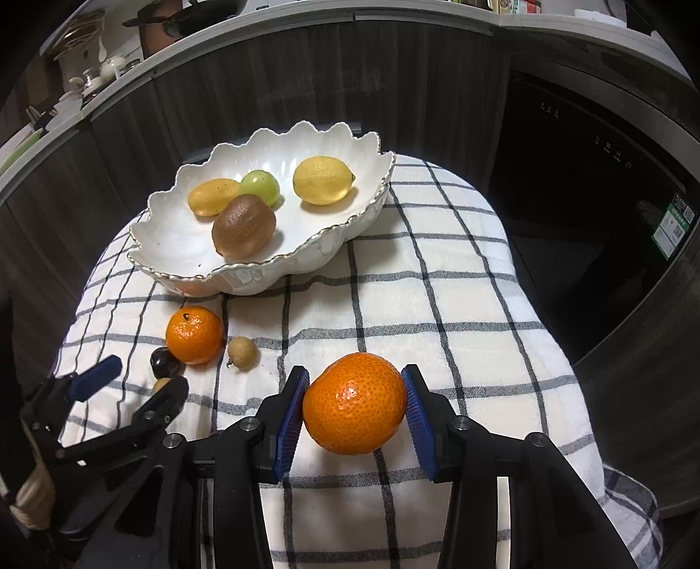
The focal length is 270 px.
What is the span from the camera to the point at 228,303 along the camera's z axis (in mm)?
224

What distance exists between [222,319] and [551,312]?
2.129 ft

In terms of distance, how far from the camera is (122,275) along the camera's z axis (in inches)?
10.47

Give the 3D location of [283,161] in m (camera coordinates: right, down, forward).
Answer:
(-0.099, -0.194, 0.331)

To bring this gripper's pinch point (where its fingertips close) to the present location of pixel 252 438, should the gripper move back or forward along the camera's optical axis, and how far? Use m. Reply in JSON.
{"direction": "back", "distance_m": 0.061}

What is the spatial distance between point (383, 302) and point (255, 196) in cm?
15.1

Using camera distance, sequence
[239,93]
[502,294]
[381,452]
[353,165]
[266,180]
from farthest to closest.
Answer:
[239,93] → [353,165] → [266,180] → [502,294] → [381,452]

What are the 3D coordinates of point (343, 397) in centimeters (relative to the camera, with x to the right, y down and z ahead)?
(-0.4, 3.4, 9.2)

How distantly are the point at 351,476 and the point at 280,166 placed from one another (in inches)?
14.39

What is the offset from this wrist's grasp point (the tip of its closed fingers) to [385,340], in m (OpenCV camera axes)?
(0.021, -0.007, 0.065)

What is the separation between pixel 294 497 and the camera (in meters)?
0.130

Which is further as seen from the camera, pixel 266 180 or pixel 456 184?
pixel 456 184

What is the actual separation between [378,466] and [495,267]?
0.197 m

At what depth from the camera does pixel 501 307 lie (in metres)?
0.202

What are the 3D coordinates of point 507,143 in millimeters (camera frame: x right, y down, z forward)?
(425, -435, 565)

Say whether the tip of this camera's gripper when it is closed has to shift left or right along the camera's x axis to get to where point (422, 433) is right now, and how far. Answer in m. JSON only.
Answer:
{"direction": "right", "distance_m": 0.020}

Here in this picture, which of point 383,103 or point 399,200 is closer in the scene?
point 399,200

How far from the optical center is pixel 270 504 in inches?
4.99

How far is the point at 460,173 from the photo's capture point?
0.748m

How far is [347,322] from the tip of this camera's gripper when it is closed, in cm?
8.0

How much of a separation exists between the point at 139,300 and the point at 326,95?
0.660 m

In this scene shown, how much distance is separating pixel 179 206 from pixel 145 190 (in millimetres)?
788

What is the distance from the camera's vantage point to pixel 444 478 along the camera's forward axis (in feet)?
0.196

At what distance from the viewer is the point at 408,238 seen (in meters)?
0.257

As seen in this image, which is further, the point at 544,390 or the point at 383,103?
the point at 383,103

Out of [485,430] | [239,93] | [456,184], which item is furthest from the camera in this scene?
[239,93]

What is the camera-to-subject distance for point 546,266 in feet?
2.156
